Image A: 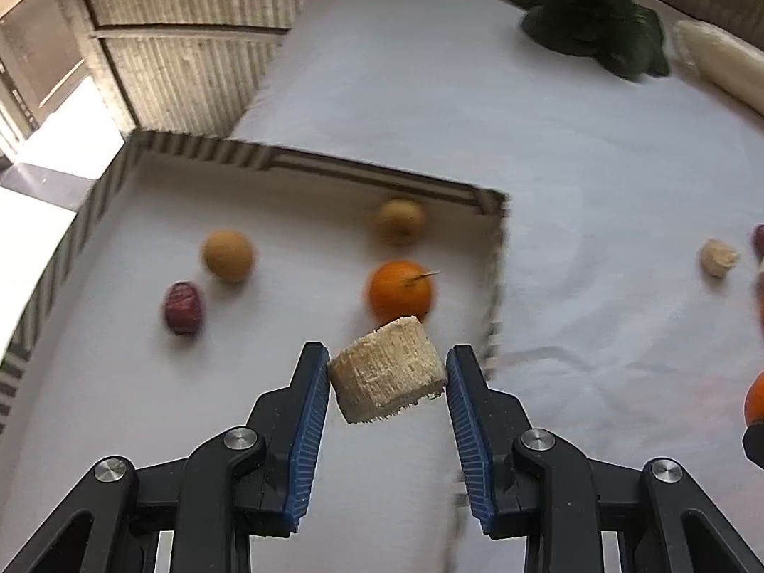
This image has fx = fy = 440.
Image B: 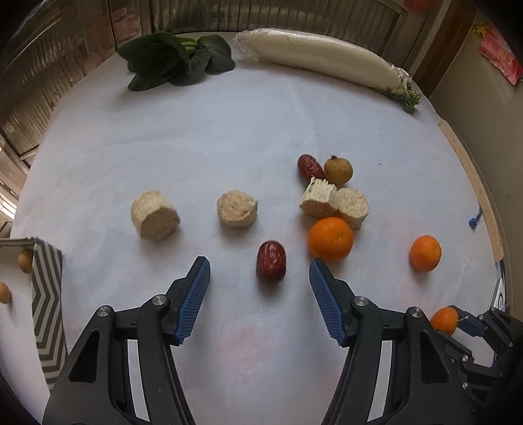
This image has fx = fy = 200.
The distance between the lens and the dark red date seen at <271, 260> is 0.117 m.
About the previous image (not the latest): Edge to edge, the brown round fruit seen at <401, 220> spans 0.026 m.
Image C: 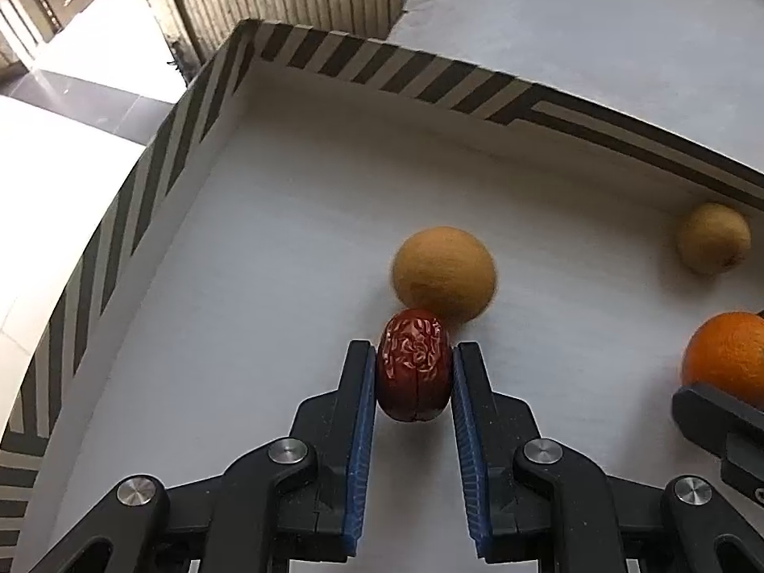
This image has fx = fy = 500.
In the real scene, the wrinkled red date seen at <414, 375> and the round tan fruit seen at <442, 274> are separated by 0.027 m, point to point.
